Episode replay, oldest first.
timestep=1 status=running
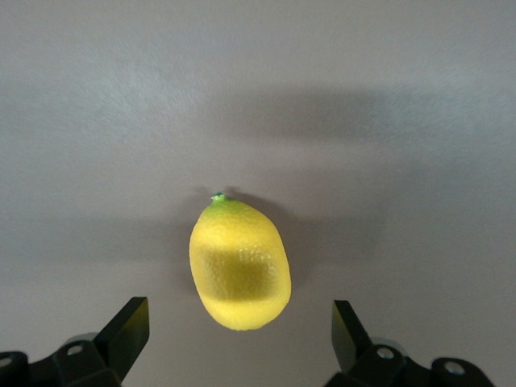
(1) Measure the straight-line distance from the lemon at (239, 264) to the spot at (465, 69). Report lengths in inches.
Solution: 7.6 in
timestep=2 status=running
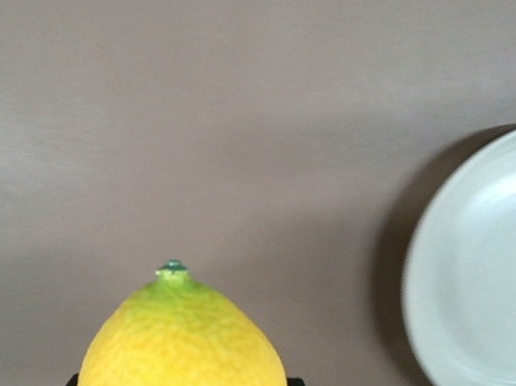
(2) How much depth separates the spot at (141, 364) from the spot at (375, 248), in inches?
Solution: 7.5 in
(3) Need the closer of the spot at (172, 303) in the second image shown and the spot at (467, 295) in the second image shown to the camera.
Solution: the spot at (172, 303) in the second image shown
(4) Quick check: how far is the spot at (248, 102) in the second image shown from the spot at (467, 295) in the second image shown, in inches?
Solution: 6.9 in
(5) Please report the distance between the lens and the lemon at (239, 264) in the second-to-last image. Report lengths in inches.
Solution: 7.3 in
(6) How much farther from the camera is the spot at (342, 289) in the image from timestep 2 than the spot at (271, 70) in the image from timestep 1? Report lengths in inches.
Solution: 3.8 in
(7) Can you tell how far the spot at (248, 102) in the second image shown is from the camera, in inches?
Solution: 11.0 in
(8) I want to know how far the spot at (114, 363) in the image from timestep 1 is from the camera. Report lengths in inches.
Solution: 4.5 in
